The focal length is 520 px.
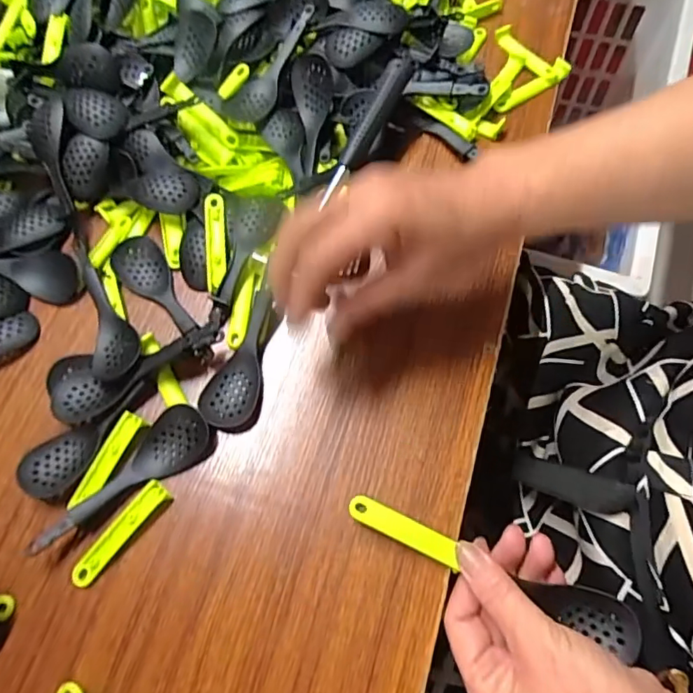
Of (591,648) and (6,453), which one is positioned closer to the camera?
(591,648)

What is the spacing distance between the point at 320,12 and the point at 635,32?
743 mm

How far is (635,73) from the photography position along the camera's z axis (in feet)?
3.17

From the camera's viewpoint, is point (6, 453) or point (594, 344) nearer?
point (6, 453)

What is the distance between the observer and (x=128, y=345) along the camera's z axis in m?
0.38

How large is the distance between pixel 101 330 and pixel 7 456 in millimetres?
109

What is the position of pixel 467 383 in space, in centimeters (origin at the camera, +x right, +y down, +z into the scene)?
(8.6, 2.6, 36.6)

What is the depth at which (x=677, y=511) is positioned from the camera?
0.27 m

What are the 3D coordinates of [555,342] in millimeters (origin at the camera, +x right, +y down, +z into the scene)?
(185, -3, 457)

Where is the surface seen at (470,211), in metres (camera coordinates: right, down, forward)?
(0.070, -0.077, 0.292)

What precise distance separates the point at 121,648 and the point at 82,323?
0.23 m

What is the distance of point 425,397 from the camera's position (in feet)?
1.20

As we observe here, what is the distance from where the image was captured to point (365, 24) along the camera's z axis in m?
0.44

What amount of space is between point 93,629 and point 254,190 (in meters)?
0.33

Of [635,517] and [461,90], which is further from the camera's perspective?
[461,90]

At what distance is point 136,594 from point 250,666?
0.281 feet

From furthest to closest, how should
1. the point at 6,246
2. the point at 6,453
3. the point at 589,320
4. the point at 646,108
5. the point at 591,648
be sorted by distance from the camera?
the point at 589,320 > the point at 6,246 > the point at 6,453 > the point at 646,108 > the point at 591,648

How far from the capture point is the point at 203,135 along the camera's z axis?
1.433 ft

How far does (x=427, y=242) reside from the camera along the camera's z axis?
11.39 inches

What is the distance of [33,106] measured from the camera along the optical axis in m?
0.44

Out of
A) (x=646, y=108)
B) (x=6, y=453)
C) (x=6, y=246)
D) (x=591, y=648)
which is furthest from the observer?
(x=6, y=246)

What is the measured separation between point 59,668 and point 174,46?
18.85 inches

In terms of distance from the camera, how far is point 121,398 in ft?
1.19
